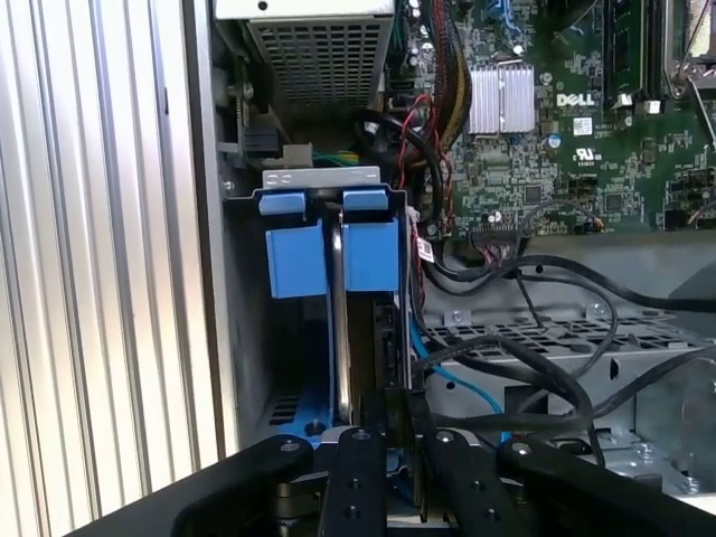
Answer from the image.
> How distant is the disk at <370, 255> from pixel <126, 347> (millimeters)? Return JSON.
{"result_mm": 239}
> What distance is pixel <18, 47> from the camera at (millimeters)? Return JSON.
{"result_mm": 303}
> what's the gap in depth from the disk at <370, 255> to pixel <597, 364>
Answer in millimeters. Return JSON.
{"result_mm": 69}
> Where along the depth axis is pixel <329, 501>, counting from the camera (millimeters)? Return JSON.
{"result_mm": 78}
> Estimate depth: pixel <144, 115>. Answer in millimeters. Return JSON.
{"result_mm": 313}
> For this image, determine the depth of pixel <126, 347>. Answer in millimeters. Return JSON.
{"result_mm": 322}
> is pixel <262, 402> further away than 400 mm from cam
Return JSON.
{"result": false}
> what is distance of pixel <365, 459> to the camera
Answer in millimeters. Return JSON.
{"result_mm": 94}
